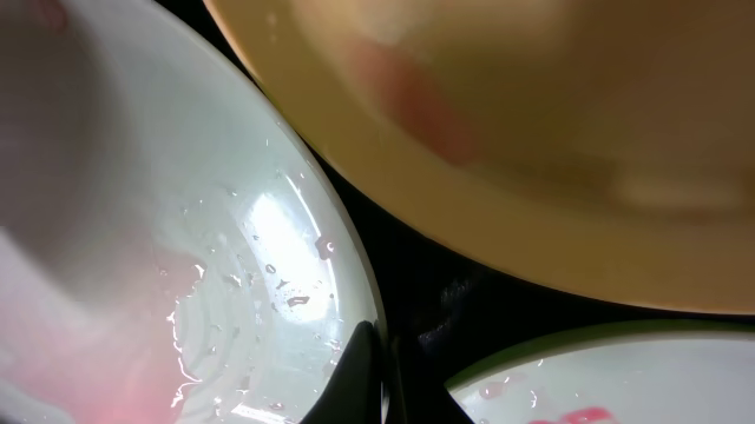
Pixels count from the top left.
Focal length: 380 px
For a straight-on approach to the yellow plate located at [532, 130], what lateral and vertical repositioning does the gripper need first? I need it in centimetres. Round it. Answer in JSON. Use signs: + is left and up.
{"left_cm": -4, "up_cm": 5}
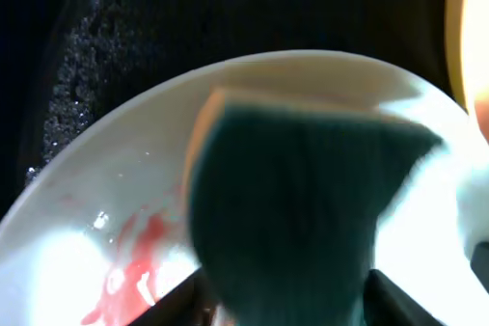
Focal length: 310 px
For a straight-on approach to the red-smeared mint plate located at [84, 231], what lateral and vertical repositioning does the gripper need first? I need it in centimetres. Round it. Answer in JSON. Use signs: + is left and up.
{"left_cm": 6, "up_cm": 2}
